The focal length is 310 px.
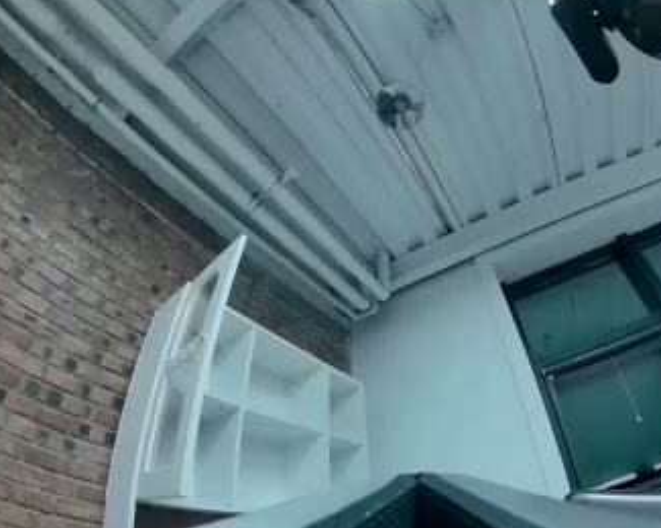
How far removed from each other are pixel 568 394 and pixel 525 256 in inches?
37.40

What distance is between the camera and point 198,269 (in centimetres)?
145.9

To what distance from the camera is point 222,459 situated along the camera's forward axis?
32.81 inches

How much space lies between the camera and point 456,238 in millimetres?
2000

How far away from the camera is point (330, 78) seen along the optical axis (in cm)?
146.5

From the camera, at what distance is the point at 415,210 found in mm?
1969

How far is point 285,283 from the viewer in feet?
6.375

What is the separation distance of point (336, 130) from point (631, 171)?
6.167 feet

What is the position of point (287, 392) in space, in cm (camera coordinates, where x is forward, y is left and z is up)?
(139.5, 22.2, -60.4)

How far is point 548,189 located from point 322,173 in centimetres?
145.9

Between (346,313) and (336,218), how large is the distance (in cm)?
70.4

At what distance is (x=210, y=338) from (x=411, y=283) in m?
1.759

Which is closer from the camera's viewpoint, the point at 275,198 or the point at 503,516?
the point at 503,516

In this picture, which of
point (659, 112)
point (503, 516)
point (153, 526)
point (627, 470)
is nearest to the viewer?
point (503, 516)

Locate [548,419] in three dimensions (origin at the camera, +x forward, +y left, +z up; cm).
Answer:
(105.6, -99.1, -70.0)

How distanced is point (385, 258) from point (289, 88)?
4.046ft

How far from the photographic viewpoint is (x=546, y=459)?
95.0 centimetres

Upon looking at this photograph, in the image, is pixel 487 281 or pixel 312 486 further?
pixel 487 281

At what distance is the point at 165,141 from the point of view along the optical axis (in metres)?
1.283

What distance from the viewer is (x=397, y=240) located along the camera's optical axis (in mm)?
2152

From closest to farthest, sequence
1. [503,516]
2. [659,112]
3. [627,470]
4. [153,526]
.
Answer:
[503,516] → [153,526] → [627,470] → [659,112]

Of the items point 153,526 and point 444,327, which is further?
point 444,327

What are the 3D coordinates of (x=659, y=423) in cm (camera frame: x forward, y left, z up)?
(87.3, -170.3, -77.2)
